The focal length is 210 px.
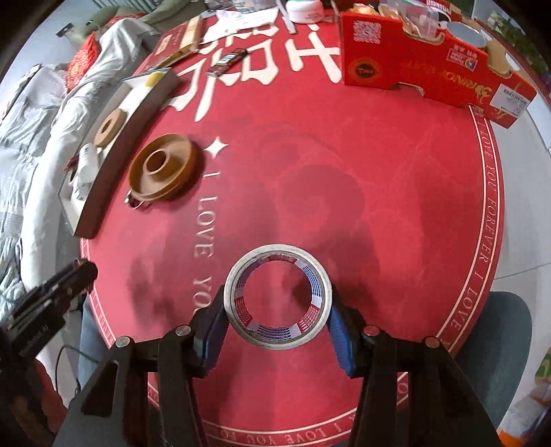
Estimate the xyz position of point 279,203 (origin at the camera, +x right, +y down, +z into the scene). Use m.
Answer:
(0.001, -0.026, 0.169)

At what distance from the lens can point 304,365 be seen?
5.55 inches

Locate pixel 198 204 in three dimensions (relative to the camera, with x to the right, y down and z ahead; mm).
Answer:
(-75, -29, 188)

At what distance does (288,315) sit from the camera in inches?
5.97

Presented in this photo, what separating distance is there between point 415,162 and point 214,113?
21.6 centimetres

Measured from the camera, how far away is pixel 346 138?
167 mm

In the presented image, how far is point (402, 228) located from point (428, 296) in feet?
0.191

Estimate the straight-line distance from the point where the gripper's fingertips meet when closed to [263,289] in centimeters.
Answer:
3.3

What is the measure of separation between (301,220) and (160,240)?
0.463 ft

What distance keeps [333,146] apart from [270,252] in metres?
0.119

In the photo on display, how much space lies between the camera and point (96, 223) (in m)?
0.229

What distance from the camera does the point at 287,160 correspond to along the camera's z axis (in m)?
0.175

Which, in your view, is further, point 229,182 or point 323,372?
point 229,182

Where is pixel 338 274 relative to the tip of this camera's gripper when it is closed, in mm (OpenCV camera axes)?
(43, -8, 20)

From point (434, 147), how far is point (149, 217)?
0.298 m

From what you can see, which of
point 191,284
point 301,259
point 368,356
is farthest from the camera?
point 191,284

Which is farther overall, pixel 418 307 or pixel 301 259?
pixel 418 307

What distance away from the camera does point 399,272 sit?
138mm

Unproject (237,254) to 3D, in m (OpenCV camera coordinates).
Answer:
(-0.033, 0.016, 0.170)

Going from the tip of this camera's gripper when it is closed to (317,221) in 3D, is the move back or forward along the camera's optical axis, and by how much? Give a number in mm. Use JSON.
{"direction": "forward", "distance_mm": 30}

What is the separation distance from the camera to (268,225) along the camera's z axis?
0.168 m

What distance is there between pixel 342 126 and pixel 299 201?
85 mm

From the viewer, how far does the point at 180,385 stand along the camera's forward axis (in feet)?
0.148

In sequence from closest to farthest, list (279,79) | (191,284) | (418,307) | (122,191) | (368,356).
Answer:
(368,356) < (418,307) < (191,284) < (279,79) < (122,191)

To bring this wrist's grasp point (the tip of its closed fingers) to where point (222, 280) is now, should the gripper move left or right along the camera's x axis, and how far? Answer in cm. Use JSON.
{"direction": "left", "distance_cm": 4.7}

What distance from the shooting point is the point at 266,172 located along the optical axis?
0.581ft
